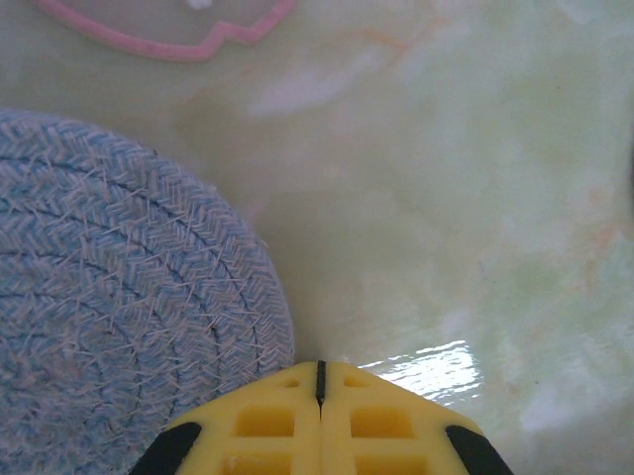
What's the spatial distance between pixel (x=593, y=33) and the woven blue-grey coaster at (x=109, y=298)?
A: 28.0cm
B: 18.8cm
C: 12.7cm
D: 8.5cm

C: 12.7cm

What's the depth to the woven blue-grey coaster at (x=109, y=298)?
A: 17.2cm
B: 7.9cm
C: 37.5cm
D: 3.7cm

B: 7.9cm

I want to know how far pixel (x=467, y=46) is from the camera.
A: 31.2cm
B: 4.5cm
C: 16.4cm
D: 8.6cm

D: 8.6cm

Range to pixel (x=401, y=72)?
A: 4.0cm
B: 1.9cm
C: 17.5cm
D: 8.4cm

D: 8.4cm

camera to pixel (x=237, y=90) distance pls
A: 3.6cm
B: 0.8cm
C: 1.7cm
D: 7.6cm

D: 7.6cm

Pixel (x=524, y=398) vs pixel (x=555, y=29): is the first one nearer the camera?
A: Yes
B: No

B: No

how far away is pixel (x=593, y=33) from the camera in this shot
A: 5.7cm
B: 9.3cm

B: 9.3cm

